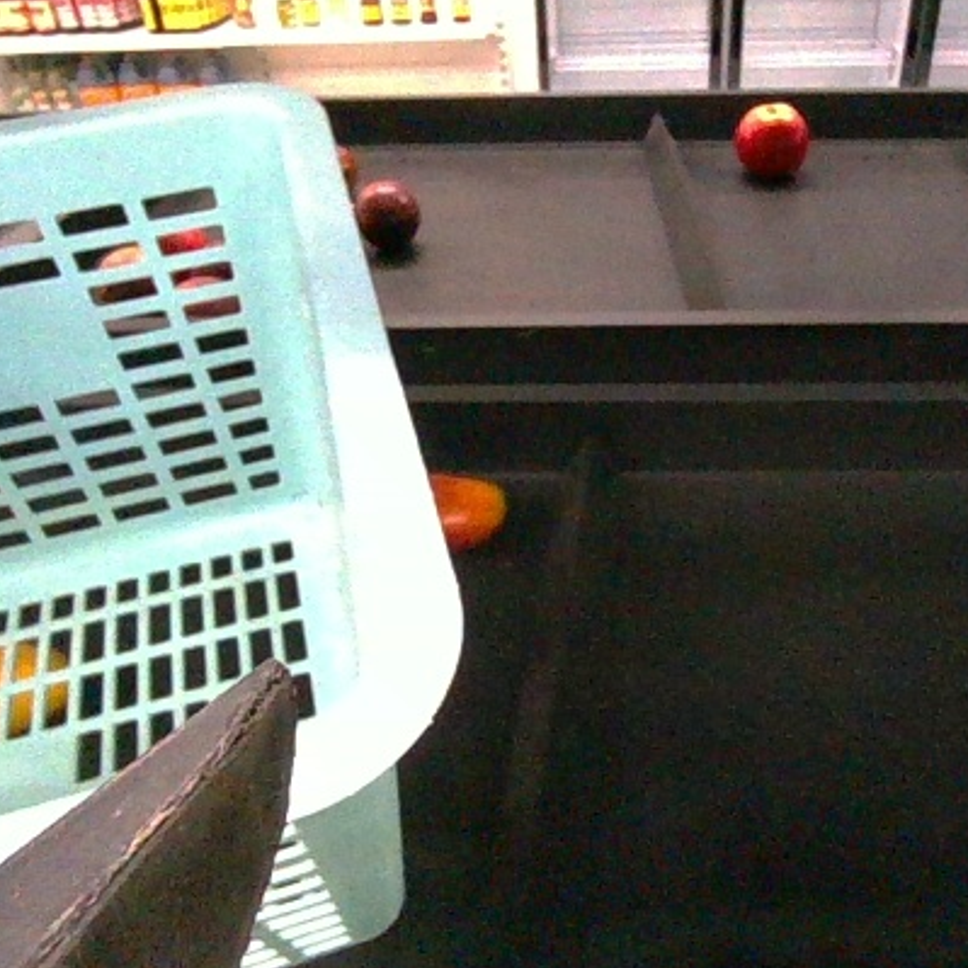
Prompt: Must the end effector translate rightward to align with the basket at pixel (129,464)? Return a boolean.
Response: False

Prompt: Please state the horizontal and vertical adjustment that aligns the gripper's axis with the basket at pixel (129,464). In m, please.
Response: 0.216 to the left and 0.128 down

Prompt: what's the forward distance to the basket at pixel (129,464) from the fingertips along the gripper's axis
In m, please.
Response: 0.285

